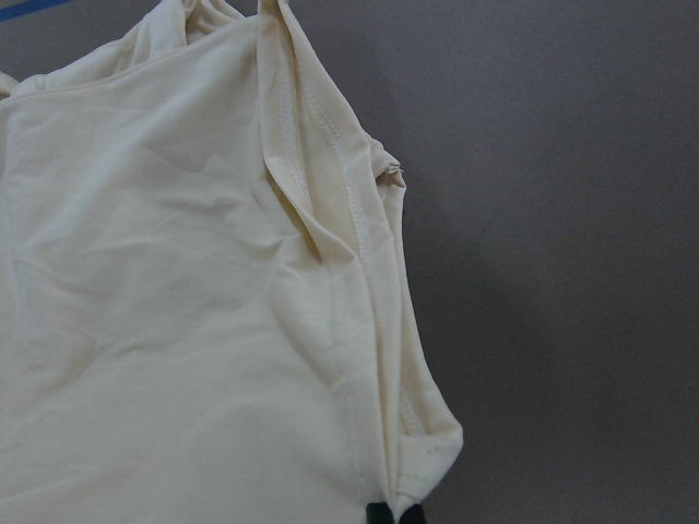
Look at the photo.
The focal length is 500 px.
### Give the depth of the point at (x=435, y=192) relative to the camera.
It's about 0.292 metres away.

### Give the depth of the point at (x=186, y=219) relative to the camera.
It's about 0.305 metres away.

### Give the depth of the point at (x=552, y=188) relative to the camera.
It's about 0.281 metres away.

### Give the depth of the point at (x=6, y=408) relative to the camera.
It's about 0.308 metres away.

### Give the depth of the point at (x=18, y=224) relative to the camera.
It's about 0.319 metres away.

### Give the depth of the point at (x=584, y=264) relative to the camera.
It's about 0.272 metres away.

